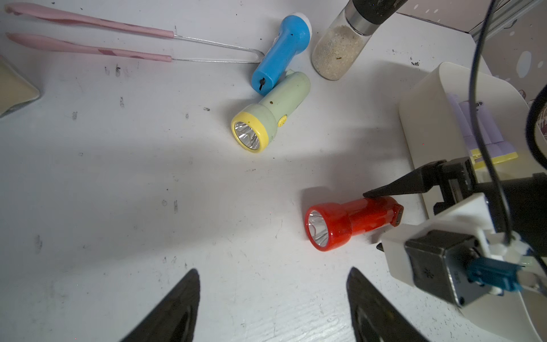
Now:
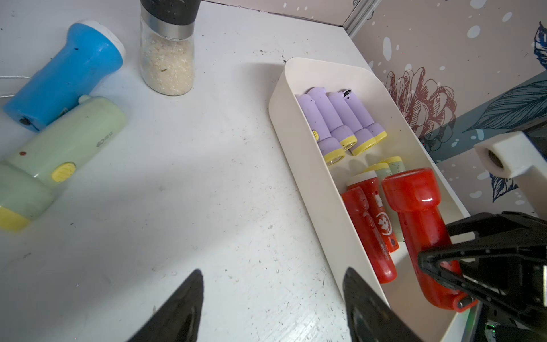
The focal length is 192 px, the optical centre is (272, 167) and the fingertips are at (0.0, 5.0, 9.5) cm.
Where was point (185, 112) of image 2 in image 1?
[336, 94]
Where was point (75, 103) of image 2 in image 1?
[284, 75]
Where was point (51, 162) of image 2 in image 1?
[280, 112]
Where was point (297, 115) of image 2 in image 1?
[448, 118]
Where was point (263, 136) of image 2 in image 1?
[391, 129]
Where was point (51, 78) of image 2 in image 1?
[278, 54]
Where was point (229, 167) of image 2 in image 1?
[365, 148]
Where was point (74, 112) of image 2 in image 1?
[290, 80]
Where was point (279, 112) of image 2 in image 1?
[415, 111]
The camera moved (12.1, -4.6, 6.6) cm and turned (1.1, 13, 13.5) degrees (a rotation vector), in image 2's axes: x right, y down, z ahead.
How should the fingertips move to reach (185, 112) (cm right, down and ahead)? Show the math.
Match in image 1: (336, 94)
Lens distortion: small
With the camera's turn undone = (336, 94) rotated by (-1.1, -13, -13.5) degrees = (273, 93)
Shift in x = 273 − 185 = 88 px
Pixels from centre = 273 − 272 = 1 px
Depth = (focal length × move right − pixels from centre × move ahead) ÷ shift = (192 × 12.1 − 1 × 6.6) ÷ 88 = (2323.2 − 6.6) ÷ 88 = 2316.6 ÷ 88 = 26.3 cm
Right of the camera ≈ -11.9 cm
Down from the camera ≈ -7.0 cm
Offset = (right, down, depth) − fingertips = (-11.9, -7.0, 26.3) − (0.0, 5.0, 9.5) = (-11.9, -12.0, 16.8) cm
Between the fingers? no
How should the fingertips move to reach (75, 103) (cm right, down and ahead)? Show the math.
Match in image 1: (284, 75)
Lens distortion: small
With the camera's turn undone = (284, 75) rotated by (-1.1, -13, -13.5) degrees = (219, 82)
Shift in x = 219 − 75 = 144 px
Pixels from centre = 219 − 272 = -53 px
Depth = (focal length × move right − pixels from centre × move ahead) ÷ shift = (192 × 12.1 − (-53) × 6.6) ÷ 144 = (2323.2 − (-349.8)) ÷ 144 = 2673 ÷ 144 = 18.6 cm
Right of the camera ≈ -19.1 cm
Down from the camera ≈ -5.7 cm
Offset = (right, down, depth) − fingertips = (-19.1, -5.7, 18.6) − (0.0, 5.0, 9.5) = (-19.1, -10.7, 9.1) cm
Between the fingers? no
